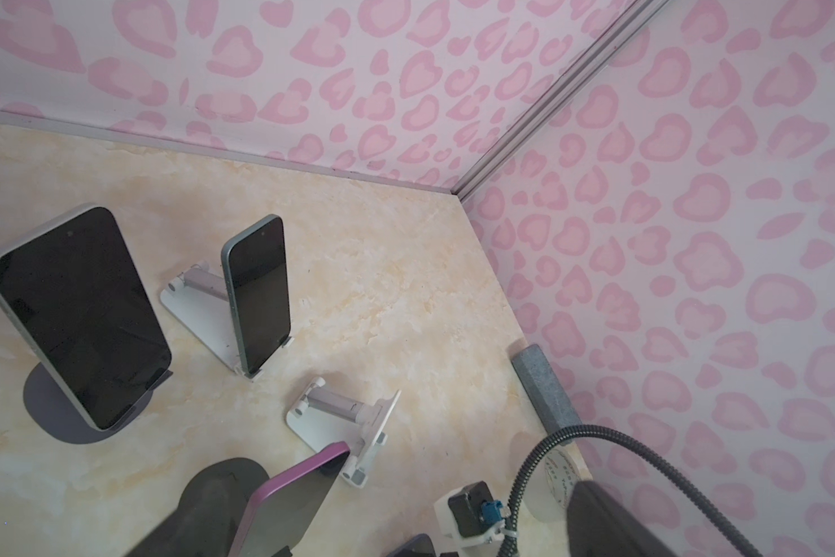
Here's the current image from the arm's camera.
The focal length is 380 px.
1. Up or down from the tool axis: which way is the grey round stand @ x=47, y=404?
For pointing at the grey round stand @ x=47, y=404, the required vertical shift in the end effector's frame is down.
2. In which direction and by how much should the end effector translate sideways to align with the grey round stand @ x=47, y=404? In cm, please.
Laterally, the grey round stand @ x=47, y=404 lies away from the gripper tips by 28.0 cm left.
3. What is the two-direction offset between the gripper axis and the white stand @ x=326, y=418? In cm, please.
To line the gripper up with the white stand @ x=326, y=418 in its own frame, it should move 8.1 cm left and 23.0 cm down.
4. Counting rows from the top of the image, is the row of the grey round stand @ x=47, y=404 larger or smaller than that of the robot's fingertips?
The row number is smaller for the grey round stand @ x=47, y=404.
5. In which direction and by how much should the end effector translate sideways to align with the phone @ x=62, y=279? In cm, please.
Laterally, the phone @ x=62, y=279 lies away from the gripper tips by 19.5 cm left.
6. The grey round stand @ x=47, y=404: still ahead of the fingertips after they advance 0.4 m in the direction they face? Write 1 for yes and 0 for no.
0
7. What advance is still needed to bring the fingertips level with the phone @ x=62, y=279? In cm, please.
The along-axis distance from the fingertips to the phone @ x=62, y=279 works out to 13.6 cm.
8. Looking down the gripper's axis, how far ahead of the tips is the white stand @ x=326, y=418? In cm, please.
For the fingertips to be even with the white stand @ x=326, y=418, the arm must advance 25.4 cm.
